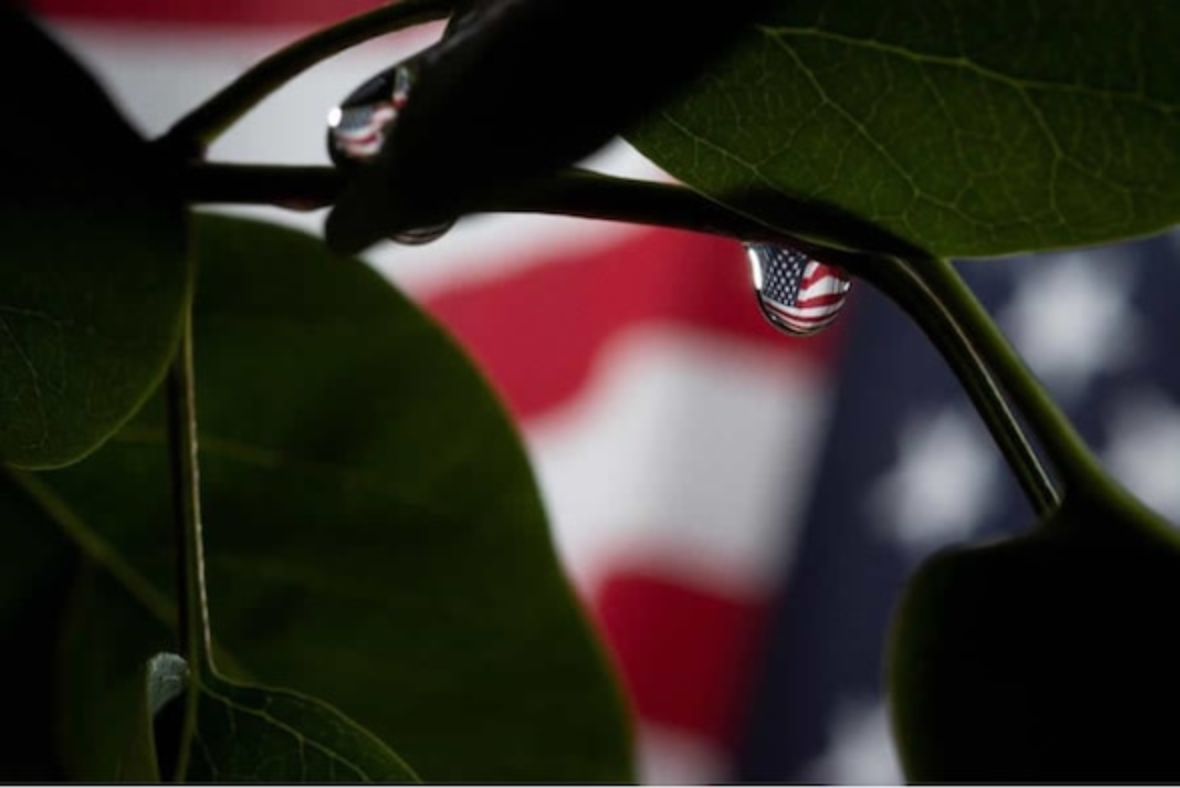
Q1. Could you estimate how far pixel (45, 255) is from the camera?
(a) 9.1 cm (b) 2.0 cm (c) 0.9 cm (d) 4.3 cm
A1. a

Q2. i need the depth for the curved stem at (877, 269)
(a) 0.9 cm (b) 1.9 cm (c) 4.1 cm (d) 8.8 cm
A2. d

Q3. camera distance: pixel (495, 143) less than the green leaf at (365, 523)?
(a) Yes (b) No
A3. a

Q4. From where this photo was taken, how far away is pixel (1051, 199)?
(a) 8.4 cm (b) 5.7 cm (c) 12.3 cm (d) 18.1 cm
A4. a

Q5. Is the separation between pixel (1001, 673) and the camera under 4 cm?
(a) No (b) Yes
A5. a

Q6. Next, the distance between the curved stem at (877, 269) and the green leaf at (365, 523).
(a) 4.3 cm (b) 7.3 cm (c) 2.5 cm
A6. a

